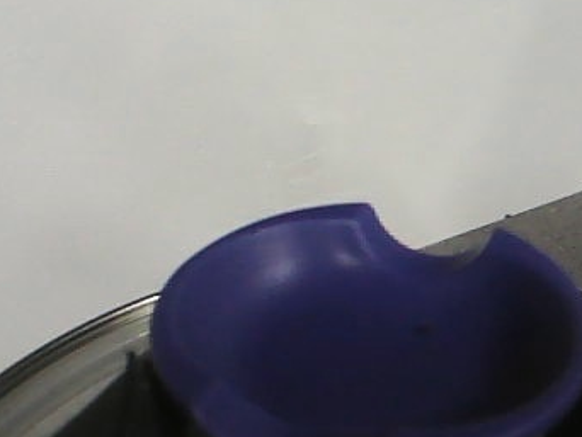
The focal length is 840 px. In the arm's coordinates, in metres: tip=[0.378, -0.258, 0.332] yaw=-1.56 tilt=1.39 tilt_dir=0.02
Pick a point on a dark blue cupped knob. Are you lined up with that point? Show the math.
Dark blue cupped knob: at (371, 349)
Spot straight below the gripper: (369, 410)
Error right in the picture ≈ 0.001 m
Error up in the picture ≈ 0.005 m
Picture right, in the arm's axes = (cos(yaw), sin(yaw)) = (cos(-1.56), sin(-1.56)) = (0.011, -1.000)
Picture up, in the arm's axes = (-sin(yaw), cos(yaw)) = (1.000, 0.011)
Move = error right × picture right + error up × picture up = 0.001 × (0.011, -1.000) + 0.005 × (1.000, 0.011) = (0.005, -0.001) m
New position = tip + move = (0.378, -0.258) + (0.005, -0.001) = (0.383, -0.259) m
Length of the move = √(0.005² + (-0.001)²) = 0.005 m
Lined up (within 0.02 m)? 0.005 < 0.02, so yes
